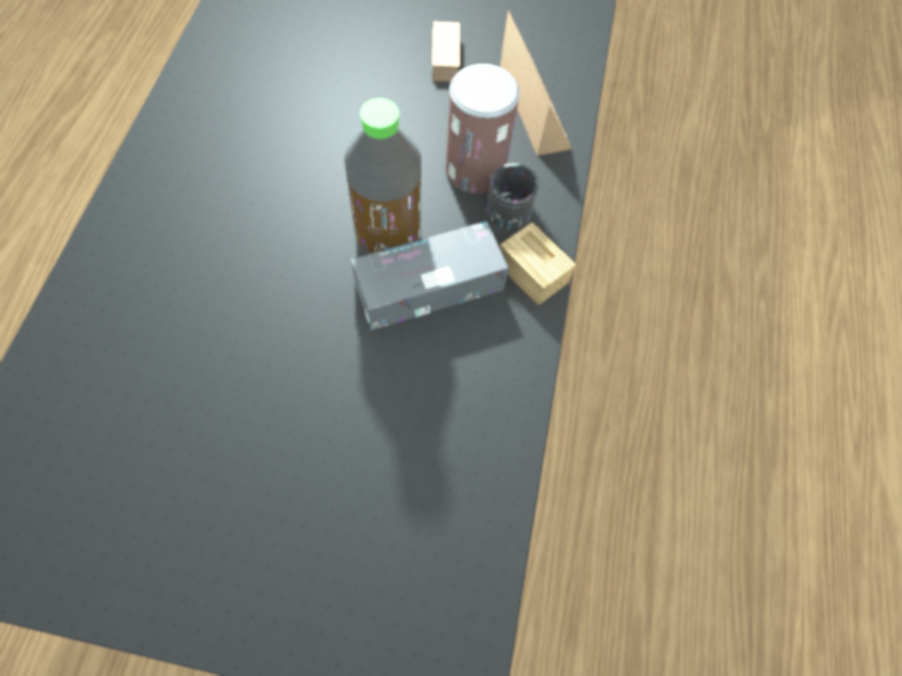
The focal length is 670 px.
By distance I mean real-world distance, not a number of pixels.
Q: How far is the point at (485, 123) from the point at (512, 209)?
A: about 92 mm
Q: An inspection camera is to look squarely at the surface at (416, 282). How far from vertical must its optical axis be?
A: about 0 deg
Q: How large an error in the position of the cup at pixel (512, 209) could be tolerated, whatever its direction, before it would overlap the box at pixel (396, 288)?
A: about 29 mm
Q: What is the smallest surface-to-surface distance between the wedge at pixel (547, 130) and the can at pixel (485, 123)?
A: about 41 mm
